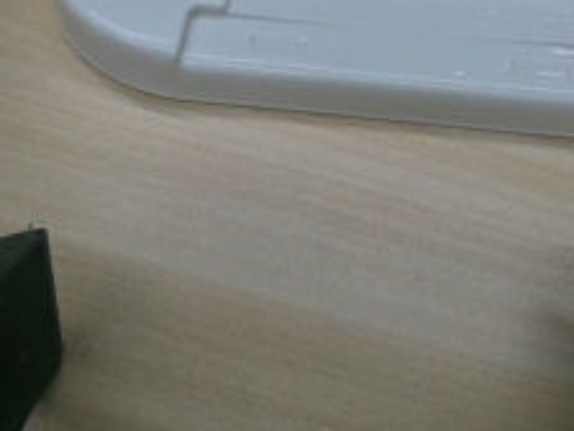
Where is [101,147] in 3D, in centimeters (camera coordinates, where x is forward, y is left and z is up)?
(11.6, 3.9, 1.4)

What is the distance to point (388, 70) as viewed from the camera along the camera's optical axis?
0.113m

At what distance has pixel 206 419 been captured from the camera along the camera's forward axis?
92mm

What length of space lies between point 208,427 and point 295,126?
0.062m

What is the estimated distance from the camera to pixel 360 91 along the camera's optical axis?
0.114 meters

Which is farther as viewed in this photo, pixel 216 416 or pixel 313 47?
pixel 313 47

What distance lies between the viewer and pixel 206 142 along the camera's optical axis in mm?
116

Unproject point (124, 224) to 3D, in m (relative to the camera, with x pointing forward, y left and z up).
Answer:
(0.108, 0.032, -0.002)

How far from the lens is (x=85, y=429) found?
9.1 centimetres

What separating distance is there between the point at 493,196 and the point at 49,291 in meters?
0.083

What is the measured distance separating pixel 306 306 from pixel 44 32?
9.0 centimetres

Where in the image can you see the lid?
(426, 3)

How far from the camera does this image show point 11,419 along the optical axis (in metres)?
0.067

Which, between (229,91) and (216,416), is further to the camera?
(229,91)

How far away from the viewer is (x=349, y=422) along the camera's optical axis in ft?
0.301

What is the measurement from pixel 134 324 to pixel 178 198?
26 millimetres

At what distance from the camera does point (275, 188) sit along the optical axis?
0.112 m
